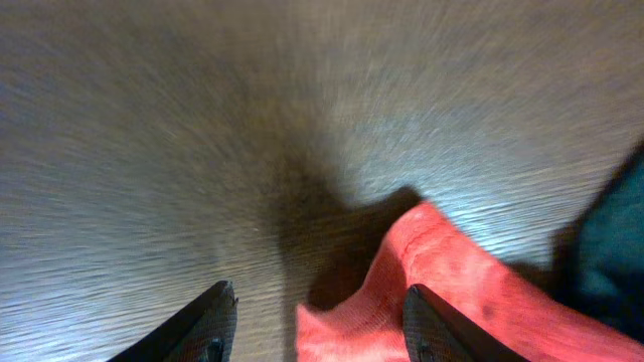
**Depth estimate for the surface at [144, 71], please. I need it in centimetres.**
I'd say 9.9 cm.

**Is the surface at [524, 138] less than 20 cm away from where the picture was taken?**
yes

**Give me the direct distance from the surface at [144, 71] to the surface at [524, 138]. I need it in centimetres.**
It comes to 13.0 cm.

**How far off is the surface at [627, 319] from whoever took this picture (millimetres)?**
Estimated at 126 mm.

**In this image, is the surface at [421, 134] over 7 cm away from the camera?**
yes

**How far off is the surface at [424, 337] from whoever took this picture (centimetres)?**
About 8.0 cm.

